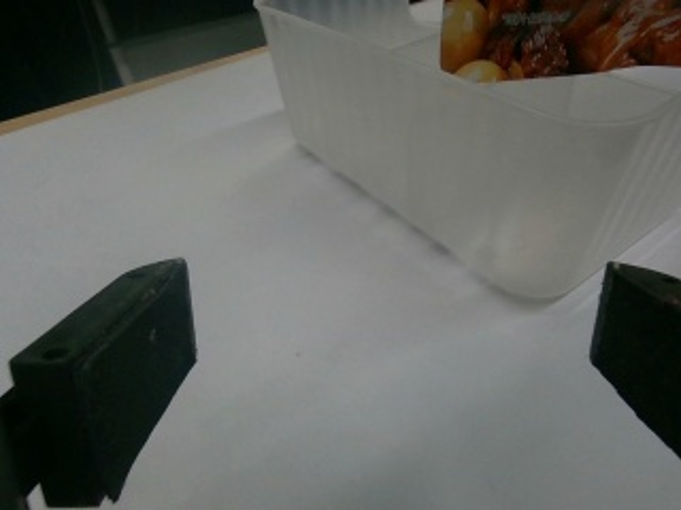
What is the depth value of the spot at pixel 358,341 (cm)?
19.8
What distance separates the container at pixel 539,192 from the camera (cm)?
16.5
How far is the spot at pixel 175,43 from where the picture was taken (cm)?
158.7
The spot at pixel 552,417 or the spot at pixel 264,24, farther from camera?
spot at pixel 264,24
Give me the range from the camera to the spot at pixel 588,200. Give it in cm.
15.9
What is the Euclidean distance between the spot at pixel 552,417 and the container at pixel 539,192 (cm)?
8.2
What's the z-distance of the spot at pixel 513,126 from the camera (cm)?
15.8
The spot at pixel 175,43 to the spot at pixel 264,24, how far (cm)?
154.1
